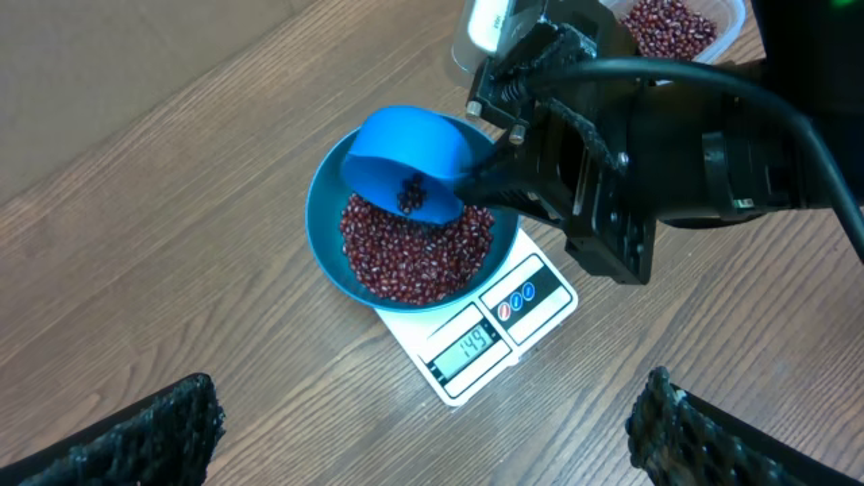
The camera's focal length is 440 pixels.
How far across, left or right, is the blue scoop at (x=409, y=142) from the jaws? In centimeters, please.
left: 1.4 centimeters
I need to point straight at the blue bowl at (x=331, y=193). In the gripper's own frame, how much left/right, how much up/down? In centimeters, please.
left: 8.6 centimeters / down: 5.3 centimeters
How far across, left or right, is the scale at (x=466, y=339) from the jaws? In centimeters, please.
right: 2.9 centimeters
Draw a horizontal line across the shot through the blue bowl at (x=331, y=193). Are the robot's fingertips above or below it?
below
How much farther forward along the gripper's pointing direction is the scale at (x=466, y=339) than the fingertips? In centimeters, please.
24.0 centimeters
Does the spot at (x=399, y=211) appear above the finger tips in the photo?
yes
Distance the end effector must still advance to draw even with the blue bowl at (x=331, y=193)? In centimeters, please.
28.1 centimeters
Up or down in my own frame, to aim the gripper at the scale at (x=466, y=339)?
down
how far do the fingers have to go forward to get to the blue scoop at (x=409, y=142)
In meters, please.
0.189 meters
